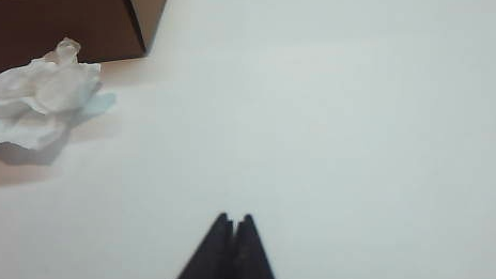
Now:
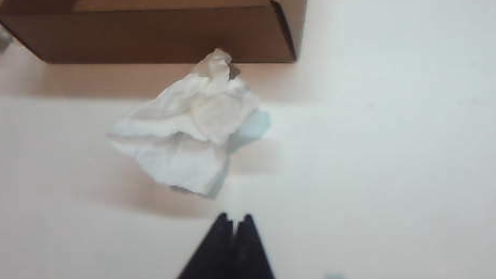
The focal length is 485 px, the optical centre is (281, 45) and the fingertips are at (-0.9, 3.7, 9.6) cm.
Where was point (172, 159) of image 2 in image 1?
[9, 129]
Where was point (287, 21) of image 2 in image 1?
[132, 5]
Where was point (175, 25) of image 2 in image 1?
[26, 16]
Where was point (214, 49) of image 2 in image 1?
[63, 39]
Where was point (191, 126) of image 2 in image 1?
[33, 102]
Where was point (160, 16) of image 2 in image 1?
[10, 5]
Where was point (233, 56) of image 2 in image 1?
[83, 45]
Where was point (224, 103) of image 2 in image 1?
[66, 75]
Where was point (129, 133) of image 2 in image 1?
out of view
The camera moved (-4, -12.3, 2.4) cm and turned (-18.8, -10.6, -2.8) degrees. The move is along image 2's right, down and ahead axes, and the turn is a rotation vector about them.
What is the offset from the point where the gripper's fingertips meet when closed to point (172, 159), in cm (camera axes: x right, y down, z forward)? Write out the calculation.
Same point in image 1: (9, 129)
Lens distortion: small
Without the rotation = (9, 129) rotated by (18.8, 10.6, 2.8) degrees = (117, -43)
Parallax in y = -43 - 159 = -202 px
Pixels from centre = -43 - 45 = -88 px
Depth = (focal length * move down - pixels from centre * move ahead) / parallax = (485 * (-12.3) - (-88) * 2.4) / (-202) = (-5965.5 - (-211.2)) / (-202) = -5754.3 / (-202) = 28.5 cm
Right of the camera = (x - centre x) * depth / focal length = (172 - 281) * 28.5 / 485 = -6.4 cm
Down from the camera = (y - centre y) * depth / focal length = (159 - 45) * 28.5 / 485 = 6.7 cm
Offset = (right, down, depth) - fingertips = (-6.4, 6.7, 28.5) - (-0.9, 3.7, 9.6) = (-5.5, 3.0, 18.9) cm
Between the fingers? no
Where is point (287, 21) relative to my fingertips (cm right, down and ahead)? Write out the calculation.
Same point in image 1: (132, 5)
Lens distortion: small
Without the rotation = (132, 5) rotated by (18.8, 10.6, 2.8) degrees = (224, -167)
Parallax in y = -167 - 21 = -188 px
Pixels from centre = -167 - 45 = -212 px
Depth = (focal length * move down - pixels from centre * move ahead) / parallax = (485 * (-12.3) - (-212) * 2.4) / (-188) = (-5965.5 - (-508.8)) / (-188) = -5456.7 / (-188) = 29.0 cm
Right of the camera = (x - centre x) * depth / focal length = (287 - 281) * 29.0 / 485 = 0.4 cm
Down from the camera = (y - centre y) * depth / focal length = (21 - 45) * 29.0 / 485 = -1.4 cm
Offset = (right, down, depth) - fingertips = (0.4, -1.4, 29.0) - (-0.9, 3.7, 9.6) = (1.3, -5.1, 19.4) cm
Between the fingers? no
